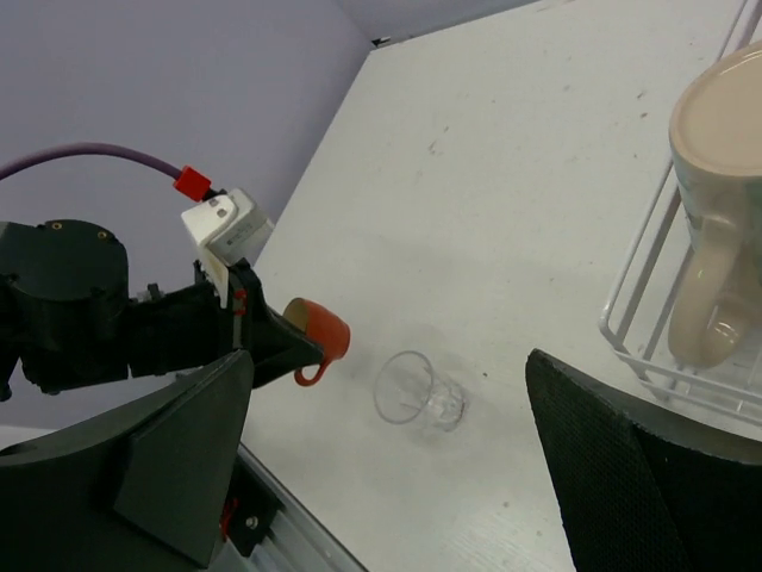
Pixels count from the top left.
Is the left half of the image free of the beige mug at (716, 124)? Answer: yes
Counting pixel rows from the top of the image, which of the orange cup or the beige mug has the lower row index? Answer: the beige mug
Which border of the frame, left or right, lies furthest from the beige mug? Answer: left
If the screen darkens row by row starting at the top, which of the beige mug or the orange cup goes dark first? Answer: the beige mug
